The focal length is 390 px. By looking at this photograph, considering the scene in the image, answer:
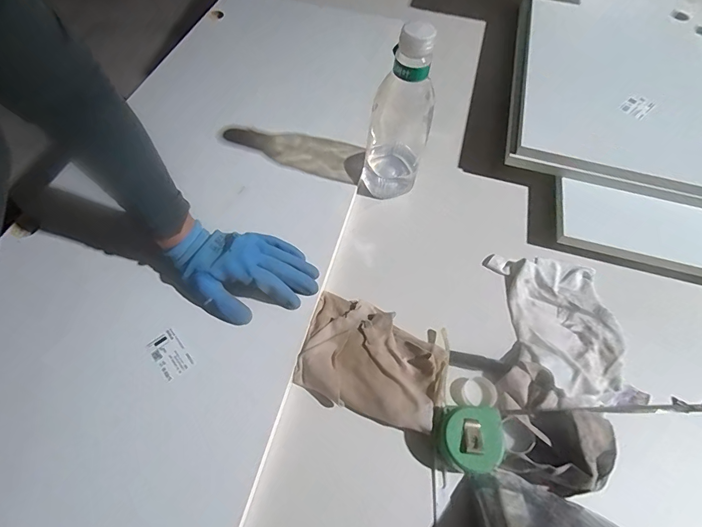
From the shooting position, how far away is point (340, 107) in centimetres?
93.9

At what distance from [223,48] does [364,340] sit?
88.2cm

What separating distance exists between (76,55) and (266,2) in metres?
0.751

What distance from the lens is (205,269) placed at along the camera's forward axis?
1.512 feet

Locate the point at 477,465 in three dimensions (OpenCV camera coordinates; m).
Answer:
(0.126, 0.201, 0.398)

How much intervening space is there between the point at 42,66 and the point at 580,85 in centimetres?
121.9

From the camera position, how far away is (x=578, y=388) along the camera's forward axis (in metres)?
0.461

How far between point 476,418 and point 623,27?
1.020 metres

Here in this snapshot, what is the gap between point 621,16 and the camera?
0.926m

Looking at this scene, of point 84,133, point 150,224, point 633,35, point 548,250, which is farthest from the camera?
point 633,35

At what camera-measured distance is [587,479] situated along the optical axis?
0.384m

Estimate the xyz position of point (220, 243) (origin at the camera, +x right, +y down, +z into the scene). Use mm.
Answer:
(-165, -25, 487)

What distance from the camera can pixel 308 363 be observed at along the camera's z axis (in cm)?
45.3

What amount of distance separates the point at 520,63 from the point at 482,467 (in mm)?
715

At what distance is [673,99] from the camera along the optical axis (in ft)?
3.059

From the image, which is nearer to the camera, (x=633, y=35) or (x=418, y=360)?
(x=418, y=360)

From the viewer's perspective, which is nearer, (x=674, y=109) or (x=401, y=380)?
(x=401, y=380)

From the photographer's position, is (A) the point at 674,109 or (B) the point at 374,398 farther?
(A) the point at 674,109

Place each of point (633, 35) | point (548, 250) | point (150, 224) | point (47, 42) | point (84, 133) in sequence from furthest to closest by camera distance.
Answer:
point (633, 35) → point (548, 250) → point (150, 224) → point (84, 133) → point (47, 42)

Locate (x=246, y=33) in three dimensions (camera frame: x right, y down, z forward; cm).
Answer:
(-26.4, -57.8, 96.0)

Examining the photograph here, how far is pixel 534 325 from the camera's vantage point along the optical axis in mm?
519

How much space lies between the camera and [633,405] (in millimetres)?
468

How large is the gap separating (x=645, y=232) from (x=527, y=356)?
0.386 m
